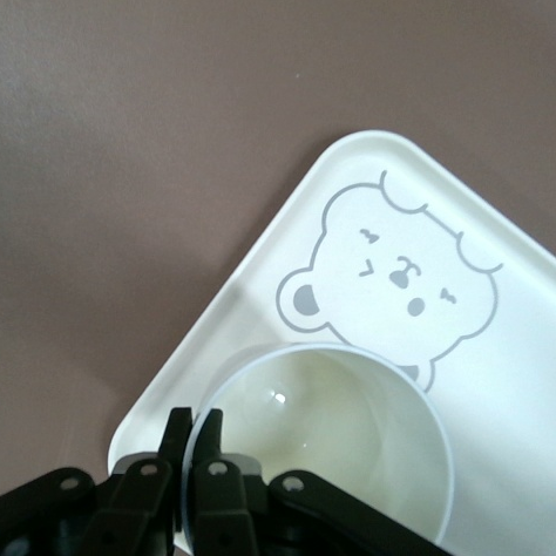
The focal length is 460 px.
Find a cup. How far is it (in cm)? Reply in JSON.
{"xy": [330, 409], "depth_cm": 19.1}
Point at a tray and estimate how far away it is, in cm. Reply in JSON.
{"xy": [381, 257], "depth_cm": 22.5}
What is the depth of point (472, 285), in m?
0.228
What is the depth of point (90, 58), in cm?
21.8
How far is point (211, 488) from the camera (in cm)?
10.9
